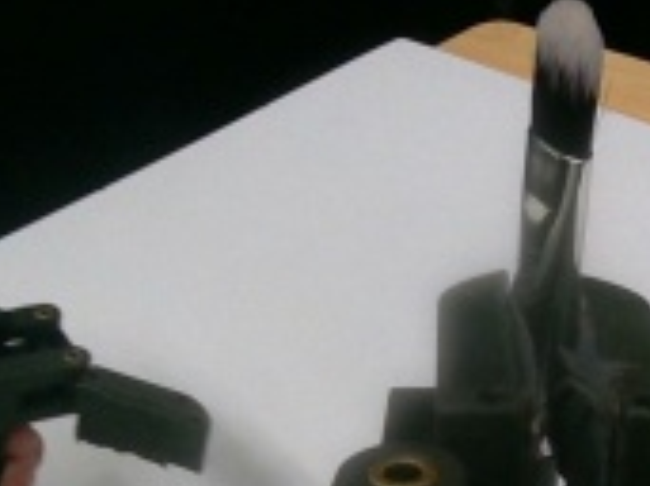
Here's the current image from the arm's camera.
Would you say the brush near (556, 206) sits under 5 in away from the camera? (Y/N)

Y

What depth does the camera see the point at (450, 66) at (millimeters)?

582

